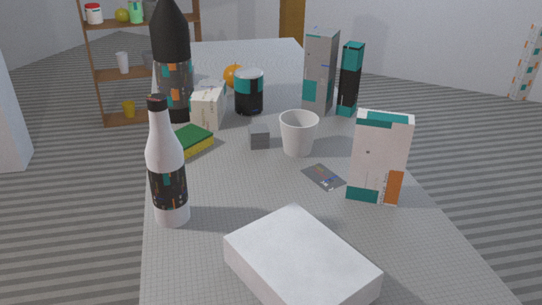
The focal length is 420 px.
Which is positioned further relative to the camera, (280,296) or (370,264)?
(370,264)

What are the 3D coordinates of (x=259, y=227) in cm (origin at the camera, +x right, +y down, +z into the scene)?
(-1.8, 11.5, 64.6)

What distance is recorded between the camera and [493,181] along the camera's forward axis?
2.114 metres

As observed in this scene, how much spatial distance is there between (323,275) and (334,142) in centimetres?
45.0

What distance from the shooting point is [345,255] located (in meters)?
0.600

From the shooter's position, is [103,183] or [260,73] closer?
[260,73]

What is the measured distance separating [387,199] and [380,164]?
3.03 inches

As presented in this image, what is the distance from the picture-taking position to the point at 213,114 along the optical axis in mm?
984

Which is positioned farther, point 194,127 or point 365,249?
point 194,127

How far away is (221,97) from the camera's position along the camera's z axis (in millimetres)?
1027

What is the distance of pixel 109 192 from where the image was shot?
78.08 inches

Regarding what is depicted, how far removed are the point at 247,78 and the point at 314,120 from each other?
21.0 centimetres

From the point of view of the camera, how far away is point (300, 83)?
1.261m

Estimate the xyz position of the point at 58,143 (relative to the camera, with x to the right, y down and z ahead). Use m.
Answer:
(-1.189, -0.049, 2.345)

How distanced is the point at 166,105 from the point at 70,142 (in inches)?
78.49

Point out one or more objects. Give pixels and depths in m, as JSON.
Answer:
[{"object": "bottle", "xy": [166, 166], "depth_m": 0.649}, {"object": "box", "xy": [379, 156], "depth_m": 0.727}]

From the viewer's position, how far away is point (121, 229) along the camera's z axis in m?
1.772

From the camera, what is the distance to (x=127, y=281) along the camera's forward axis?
1.537 m
